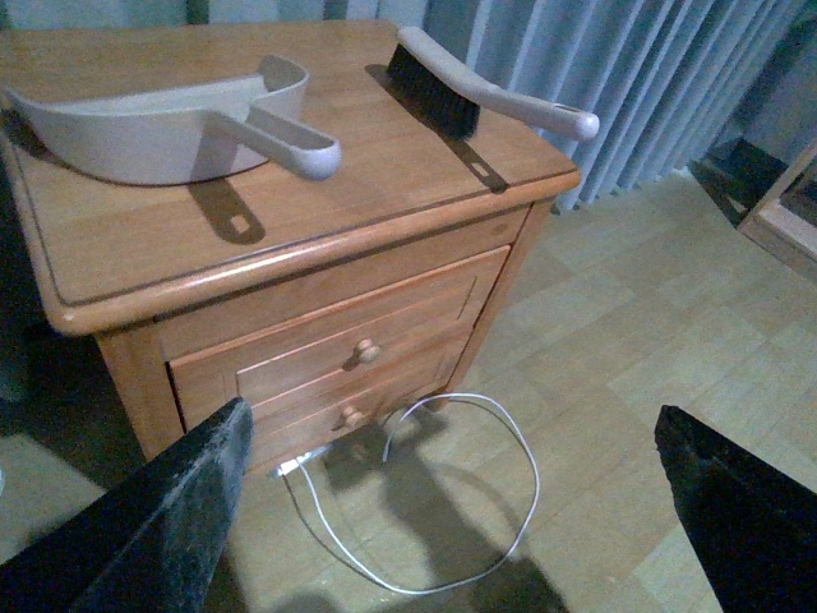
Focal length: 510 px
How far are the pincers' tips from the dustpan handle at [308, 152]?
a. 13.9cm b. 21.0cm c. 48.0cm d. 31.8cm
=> b
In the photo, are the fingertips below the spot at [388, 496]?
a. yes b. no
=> b
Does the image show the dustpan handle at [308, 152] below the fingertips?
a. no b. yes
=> a
